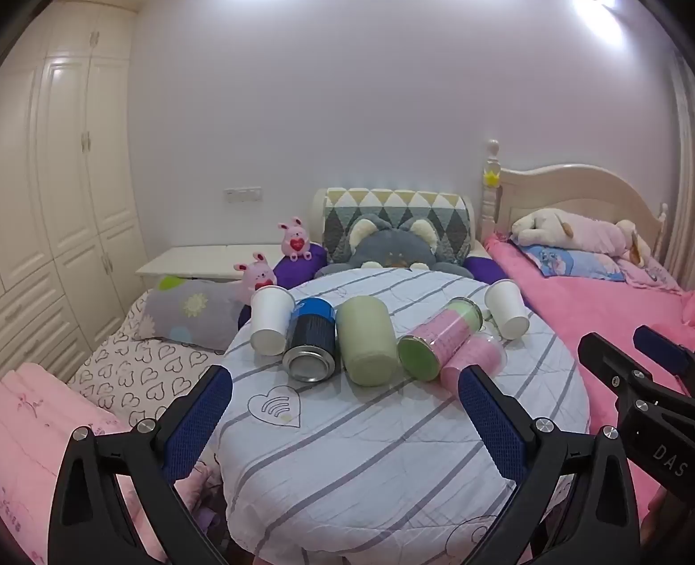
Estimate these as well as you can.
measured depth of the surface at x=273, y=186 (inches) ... 52.6
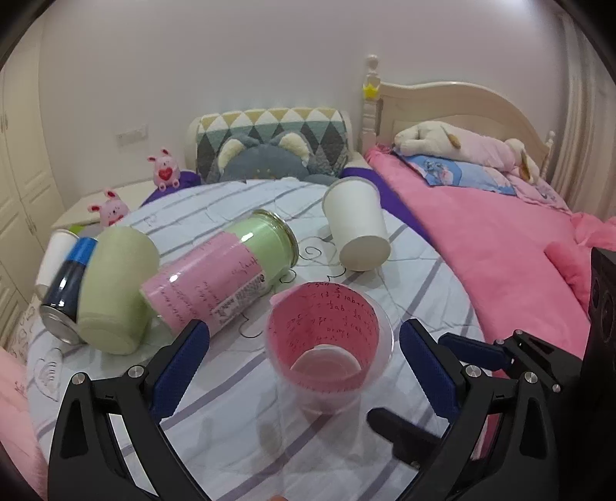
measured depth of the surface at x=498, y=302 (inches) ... 14.8
